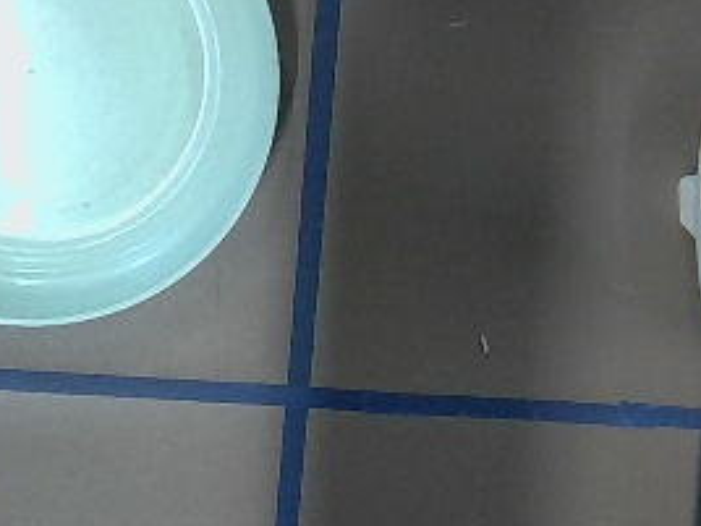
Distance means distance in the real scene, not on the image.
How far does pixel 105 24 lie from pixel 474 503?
25.7 cm

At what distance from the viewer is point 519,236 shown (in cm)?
50.9

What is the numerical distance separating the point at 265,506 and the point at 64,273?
0.440 feet

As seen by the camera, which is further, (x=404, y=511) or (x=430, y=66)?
(x=404, y=511)

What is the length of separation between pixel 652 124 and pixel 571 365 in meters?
0.106

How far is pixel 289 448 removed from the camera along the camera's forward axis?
52.7cm

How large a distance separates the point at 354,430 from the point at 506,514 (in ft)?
0.248

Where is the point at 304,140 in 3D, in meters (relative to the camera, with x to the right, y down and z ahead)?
(-0.019, -0.050, 0.492)

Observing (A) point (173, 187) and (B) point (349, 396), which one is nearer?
(A) point (173, 187)

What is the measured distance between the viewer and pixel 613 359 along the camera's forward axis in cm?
52.6

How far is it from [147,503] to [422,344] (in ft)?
0.451

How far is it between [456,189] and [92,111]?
0.152 m

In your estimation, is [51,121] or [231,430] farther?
[231,430]

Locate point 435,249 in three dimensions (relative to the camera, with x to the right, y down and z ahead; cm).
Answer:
(3.5, -0.6, 50.8)

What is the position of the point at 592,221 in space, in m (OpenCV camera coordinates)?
(0.099, -0.018, 0.509)

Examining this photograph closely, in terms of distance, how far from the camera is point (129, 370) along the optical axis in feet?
1.682

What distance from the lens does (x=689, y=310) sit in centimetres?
52.3

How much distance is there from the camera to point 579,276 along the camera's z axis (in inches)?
20.29

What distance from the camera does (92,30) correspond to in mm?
471

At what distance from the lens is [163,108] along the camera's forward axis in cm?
48.1

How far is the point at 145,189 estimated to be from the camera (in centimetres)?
48.9
